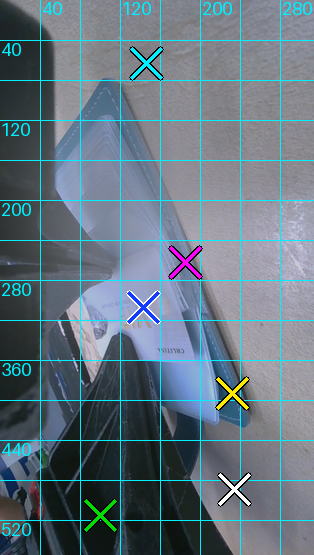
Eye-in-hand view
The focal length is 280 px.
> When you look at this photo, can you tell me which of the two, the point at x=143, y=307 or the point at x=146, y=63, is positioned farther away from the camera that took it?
That's the point at x=143, y=307.
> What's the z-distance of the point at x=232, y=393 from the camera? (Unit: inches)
Maybe 5.0 inches.
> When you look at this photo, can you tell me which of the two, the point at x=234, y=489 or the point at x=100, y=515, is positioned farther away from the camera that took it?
I'd go with the point at x=234, y=489.
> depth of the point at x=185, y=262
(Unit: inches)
About 4.7 inches from the camera.
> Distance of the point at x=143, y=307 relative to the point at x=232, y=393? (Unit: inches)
Estimated: 2.2 inches.
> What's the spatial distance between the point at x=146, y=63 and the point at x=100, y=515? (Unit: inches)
Roughly 7.4 inches.
